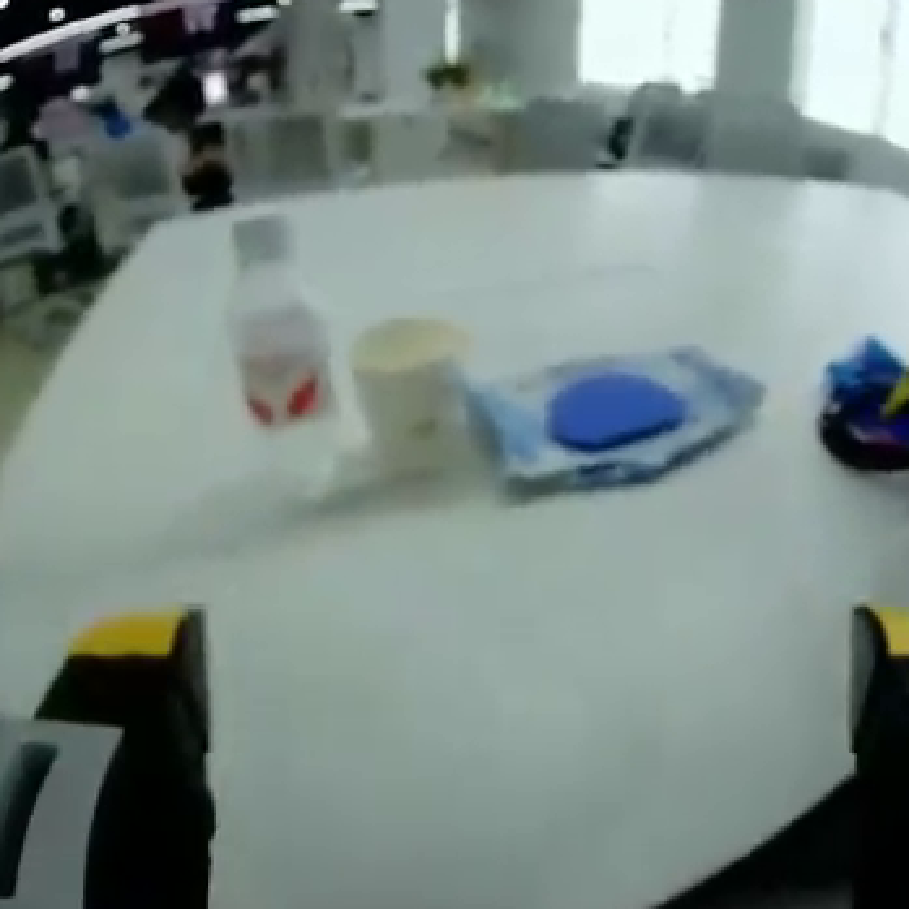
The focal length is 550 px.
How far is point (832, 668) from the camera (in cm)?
22.8
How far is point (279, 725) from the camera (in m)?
0.200
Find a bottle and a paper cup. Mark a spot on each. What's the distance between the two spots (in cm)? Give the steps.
Bottle: pixel (277, 332), depth ~ 29.7 cm
Paper cup: pixel (405, 360), depth ~ 31.1 cm
Difference across the image ~ 7.6 cm
Depth difference = 31.1 - 29.7 = 1.4 cm
Distance = sqrt(difference across the image**2 + depth difference**2) = sqrt(7.6**2 + 1.4**2) = 7.7 cm
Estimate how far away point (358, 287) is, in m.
0.609
